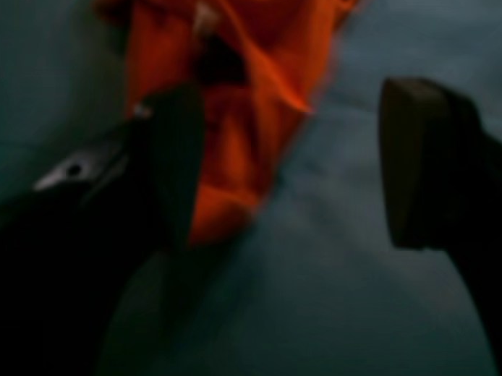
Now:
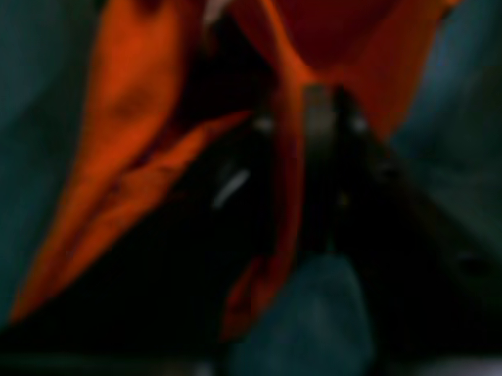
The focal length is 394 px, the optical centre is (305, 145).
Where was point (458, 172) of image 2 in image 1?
[364, 108]
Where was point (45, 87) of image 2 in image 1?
[80, 106]
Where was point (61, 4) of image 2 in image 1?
[83, 50]
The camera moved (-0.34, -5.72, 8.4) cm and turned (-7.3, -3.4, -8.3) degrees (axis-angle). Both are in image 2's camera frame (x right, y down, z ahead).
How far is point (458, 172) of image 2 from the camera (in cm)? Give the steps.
In image 1: (364, 108)
Lens distortion: small
Without the rotation = (364, 108) rotated by (7.3, 3.4, 8.3) degrees = (398, 67)
Parallax in y = 67 - 172 = -105 px
Pixels from centre = 67 - 145 = -78 px
Depth = (focal length × move down - pixels from centre × move ahead) / parallax = (394 × (-5.72) - (-78) × 8.4) / (-105) = (-2253.68 - (-655.2)) / (-105) = -1598.48 / (-105) = 15.2 cm
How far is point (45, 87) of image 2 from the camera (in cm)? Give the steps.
In image 1: (80, 106)
Lens distortion: small
Without the rotation = (80, 106) rotated by (7.3, 3.4, 8.3) degrees = (116, 26)
Parallax in x = 116 - 45 = 71 px
Pixels from centre = 116 - 305 = -189 px
Depth = (focal length × move right - pixels from centre × move ahead) / parallax = (394 × (-0.34) - (-189) × 8.4) / 71 = (-133.96 - (-1587.6)) / 71 = 1453.64 / 71 = 20.5 cm
